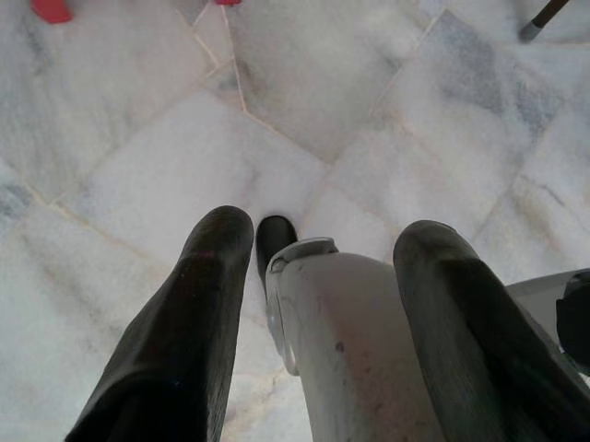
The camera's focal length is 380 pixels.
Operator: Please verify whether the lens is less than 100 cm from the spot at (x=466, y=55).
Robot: yes
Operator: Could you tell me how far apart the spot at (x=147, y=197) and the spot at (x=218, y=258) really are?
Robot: about 59 cm
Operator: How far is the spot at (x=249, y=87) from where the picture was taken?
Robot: about 62 cm
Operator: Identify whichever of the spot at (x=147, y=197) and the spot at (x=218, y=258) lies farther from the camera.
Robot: the spot at (x=147, y=197)
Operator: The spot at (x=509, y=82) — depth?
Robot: about 65 cm
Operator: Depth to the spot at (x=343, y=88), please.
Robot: about 63 cm
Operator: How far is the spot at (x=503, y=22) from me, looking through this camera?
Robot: about 65 cm
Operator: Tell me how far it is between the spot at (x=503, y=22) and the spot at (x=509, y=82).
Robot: about 10 cm
